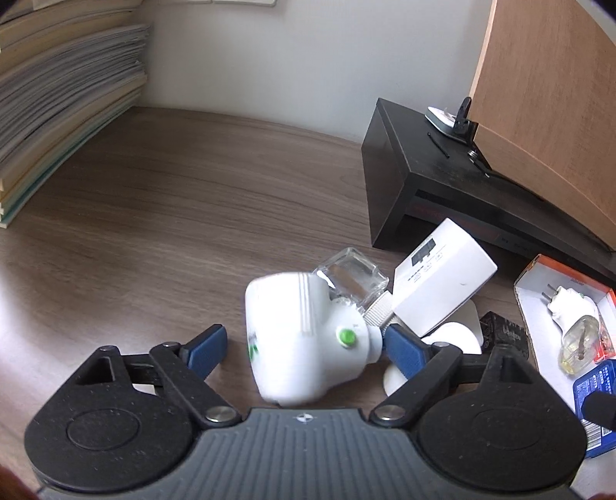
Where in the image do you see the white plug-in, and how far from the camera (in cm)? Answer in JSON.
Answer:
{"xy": [304, 342], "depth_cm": 11.4}

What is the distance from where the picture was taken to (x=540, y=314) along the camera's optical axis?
22.6cm

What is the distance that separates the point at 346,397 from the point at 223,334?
0.251 feet

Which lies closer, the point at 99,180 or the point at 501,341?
the point at 501,341

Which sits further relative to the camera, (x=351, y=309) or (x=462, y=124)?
(x=462, y=124)

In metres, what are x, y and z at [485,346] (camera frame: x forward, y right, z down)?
(0.176, 0.133, 0.062)

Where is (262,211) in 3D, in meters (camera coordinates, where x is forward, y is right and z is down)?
(0.233, -0.036, -0.042)

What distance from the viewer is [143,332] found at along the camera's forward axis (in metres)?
0.146

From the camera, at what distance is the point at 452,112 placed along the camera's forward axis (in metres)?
0.320

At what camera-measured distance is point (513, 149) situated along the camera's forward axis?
20.1 cm

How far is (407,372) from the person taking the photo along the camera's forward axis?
4.43 inches

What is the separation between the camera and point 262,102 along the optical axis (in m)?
0.348

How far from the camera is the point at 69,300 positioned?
141mm

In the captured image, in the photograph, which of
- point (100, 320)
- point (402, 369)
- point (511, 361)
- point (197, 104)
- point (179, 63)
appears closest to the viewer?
point (511, 361)

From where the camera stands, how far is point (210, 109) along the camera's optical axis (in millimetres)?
357

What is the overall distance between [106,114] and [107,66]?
6.8cm

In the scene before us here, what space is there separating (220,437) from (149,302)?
0.439 feet

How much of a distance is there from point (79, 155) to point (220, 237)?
0.225 m
